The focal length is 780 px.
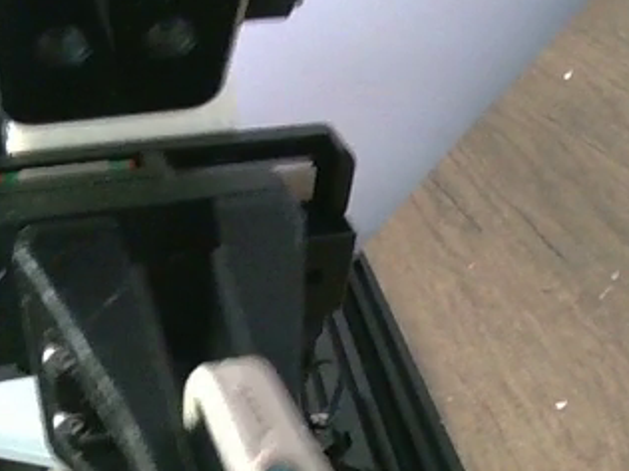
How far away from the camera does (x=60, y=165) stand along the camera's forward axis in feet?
0.54

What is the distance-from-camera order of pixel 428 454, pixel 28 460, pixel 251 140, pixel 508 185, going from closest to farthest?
pixel 251 140
pixel 28 460
pixel 428 454
pixel 508 185

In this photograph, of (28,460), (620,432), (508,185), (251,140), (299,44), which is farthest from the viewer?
(299,44)

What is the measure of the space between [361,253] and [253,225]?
0.53m

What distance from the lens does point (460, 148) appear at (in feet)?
2.11

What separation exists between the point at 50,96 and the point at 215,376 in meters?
0.06

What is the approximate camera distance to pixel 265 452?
0.10 m

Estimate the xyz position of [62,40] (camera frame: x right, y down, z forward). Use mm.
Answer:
(-40, -31, 122)

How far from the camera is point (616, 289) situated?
445 mm

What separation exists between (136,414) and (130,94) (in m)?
0.06

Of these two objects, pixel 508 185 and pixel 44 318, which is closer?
pixel 44 318

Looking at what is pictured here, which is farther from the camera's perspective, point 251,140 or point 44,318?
point 251,140

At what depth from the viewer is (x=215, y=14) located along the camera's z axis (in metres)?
0.13

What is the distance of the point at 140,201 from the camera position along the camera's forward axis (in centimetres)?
15.6

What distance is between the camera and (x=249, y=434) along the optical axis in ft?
0.35

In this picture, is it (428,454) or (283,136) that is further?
(428,454)

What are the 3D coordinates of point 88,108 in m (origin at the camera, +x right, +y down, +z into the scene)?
(-0.041, -0.023, 0.140)

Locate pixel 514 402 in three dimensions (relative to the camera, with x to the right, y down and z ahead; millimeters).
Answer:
(115, 97, 456)

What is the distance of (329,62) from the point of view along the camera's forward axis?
2.196 ft

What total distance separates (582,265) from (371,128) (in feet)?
0.91

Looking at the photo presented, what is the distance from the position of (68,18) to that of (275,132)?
0.249 feet

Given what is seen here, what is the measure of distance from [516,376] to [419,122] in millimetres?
306

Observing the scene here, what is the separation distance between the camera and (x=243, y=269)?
6.01 inches
